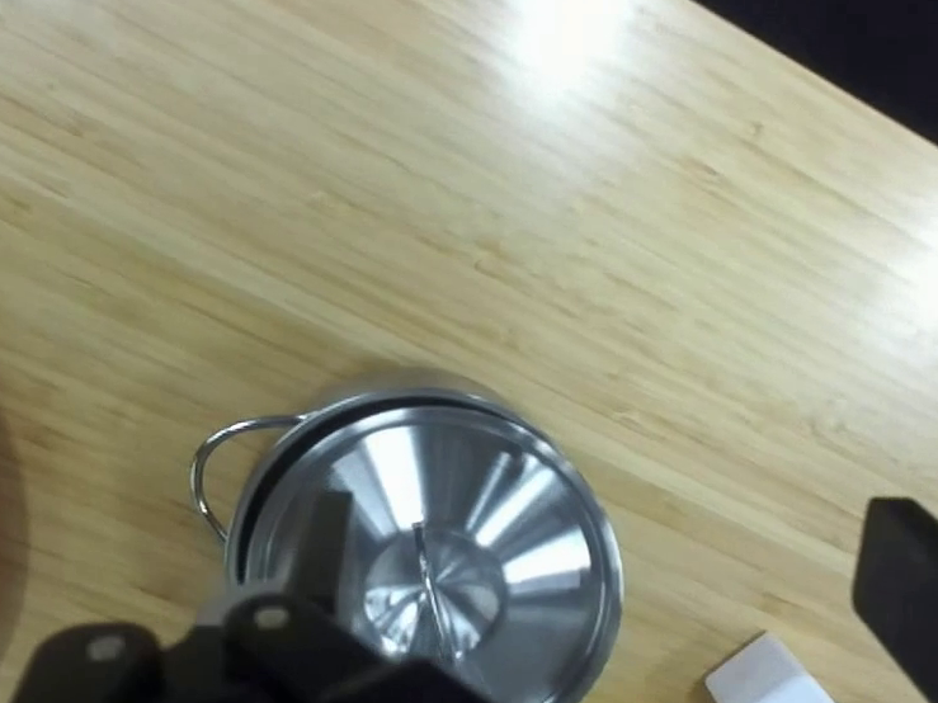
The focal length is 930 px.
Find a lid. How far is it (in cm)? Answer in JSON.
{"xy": [482, 560], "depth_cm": 31.3}
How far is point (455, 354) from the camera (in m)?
0.33
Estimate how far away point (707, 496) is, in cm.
35.7
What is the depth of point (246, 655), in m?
0.11
